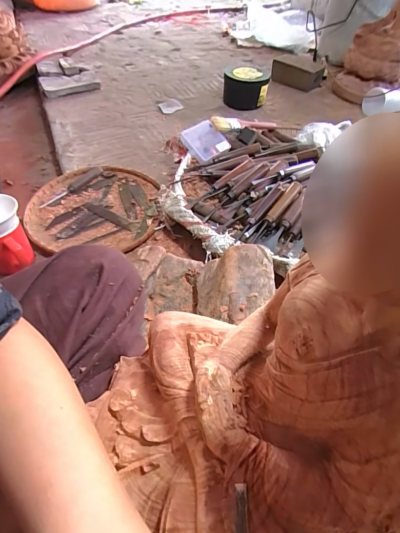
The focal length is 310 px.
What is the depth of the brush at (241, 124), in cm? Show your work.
Opposite edges: (210, 121), (276, 128)
Real size across the view ~ 16.7 cm
Size in pixels = sqrt((276 - 210)**2 + (128 - 121)**2) = 66 px
Depth = focal length * real size / size in pixels = 310 * 16.7 / 66 = 78.4 cm
